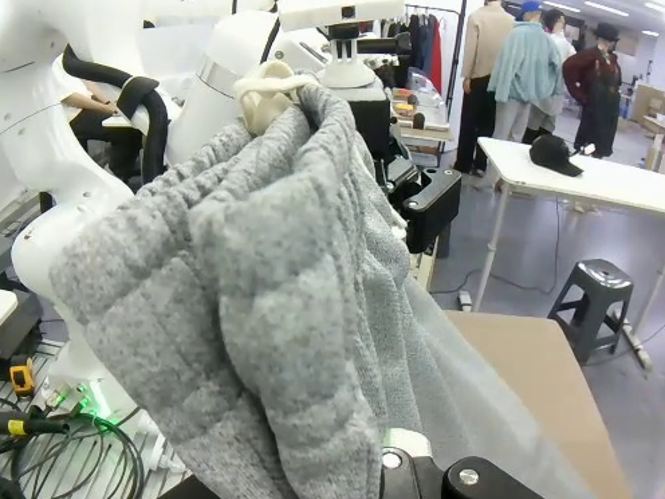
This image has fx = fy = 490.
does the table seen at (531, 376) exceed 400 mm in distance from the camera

yes

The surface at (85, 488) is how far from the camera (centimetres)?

Maybe 64.2 cm.

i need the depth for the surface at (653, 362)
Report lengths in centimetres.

Estimated at 211.3 cm.

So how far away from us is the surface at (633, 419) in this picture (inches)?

Roughly 69.7 in from the viewpoint.

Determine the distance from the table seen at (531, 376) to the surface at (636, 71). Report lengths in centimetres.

They're about 656.2 cm apart.

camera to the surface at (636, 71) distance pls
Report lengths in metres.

5.410 m or so.

